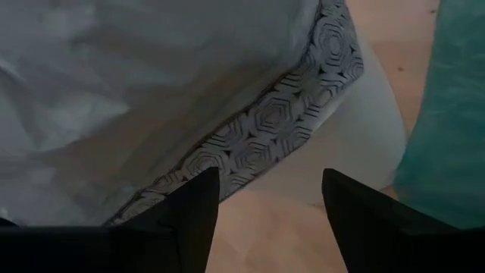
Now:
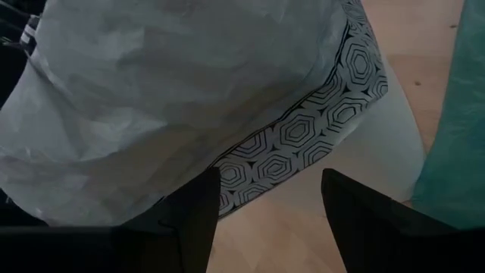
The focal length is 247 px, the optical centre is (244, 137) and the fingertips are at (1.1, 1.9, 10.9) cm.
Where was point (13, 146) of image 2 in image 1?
out of view
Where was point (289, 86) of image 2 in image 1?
[261, 67]
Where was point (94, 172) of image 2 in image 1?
[58, 165]
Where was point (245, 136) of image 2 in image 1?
[219, 123]
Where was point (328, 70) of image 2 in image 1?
[300, 50]
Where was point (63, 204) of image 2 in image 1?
[29, 202]
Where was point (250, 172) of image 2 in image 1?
[228, 162]
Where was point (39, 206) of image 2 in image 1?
[4, 206]
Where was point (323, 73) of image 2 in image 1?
[295, 53]
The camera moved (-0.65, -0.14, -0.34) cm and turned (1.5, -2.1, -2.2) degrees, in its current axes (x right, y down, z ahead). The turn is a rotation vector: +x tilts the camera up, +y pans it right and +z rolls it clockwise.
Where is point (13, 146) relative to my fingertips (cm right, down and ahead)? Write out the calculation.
Match in image 1: out of view, so can't triangulate
Depth ≈ 8.7 cm
Right of the camera = (x - centre x) · depth / focal length = (13 - 244) · 8.7 / 247 = -8.1 cm
Down from the camera = (y - centre y) · depth / focal length = (146 - 137) · 8.7 / 247 = 0.3 cm
From the fingertips = (right, down, depth) - fingertips = (-8.1, 0.3, 8.7) - (1.1, 1.9, 10.9) = (-9.2, -1.6, -2.2) cm
Between the fingers? no
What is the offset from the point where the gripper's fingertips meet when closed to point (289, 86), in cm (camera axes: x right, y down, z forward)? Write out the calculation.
Match in image 1: (261, 67)
Lens distortion: small
With the camera's turn undone = (261, 67) rotated by (-1.5, 2.1, 2.2) degrees = (273, 75)
Shift in x = 273 - 289 = -16 px
Pixels from centre = 273 - 244 = 29 px
Depth = (focal length · move right - pixels from centre · move ahead) / shift = (247 · (-0.65) - 29 · (-0.34)) / (-16) = (-160.55 - (-9.86)) / (-16) = -150.69 / (-16) = 9.4 cm
Right of the camera = (x - centre x) · depth / focal length = (289 - 244) · 9.4 / 247 = 1.7 cm
Down from the camera = (y - centre y) · depth / focal length = (86 - 137) · 9.4 / 247 = -1.9 cm
From the fingertips = (right, down, depth) - fingertips = (1.7, -1.9, 9.4) - (1.1, 1.9, 10.9) = (0.6, -3.8, -1.5) cm
Between the fingers? no
